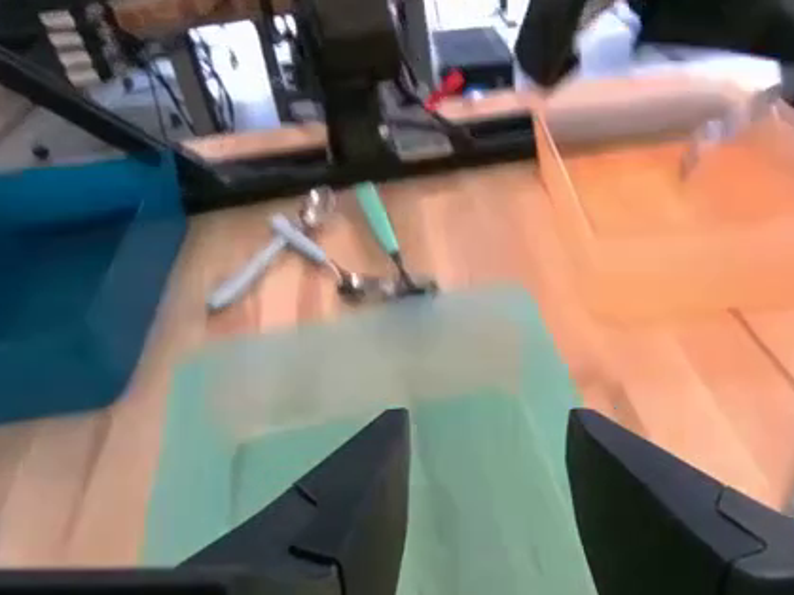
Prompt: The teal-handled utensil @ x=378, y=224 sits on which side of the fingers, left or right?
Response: Left.

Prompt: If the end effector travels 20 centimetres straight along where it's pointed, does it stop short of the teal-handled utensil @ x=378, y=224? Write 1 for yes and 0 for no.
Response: 1

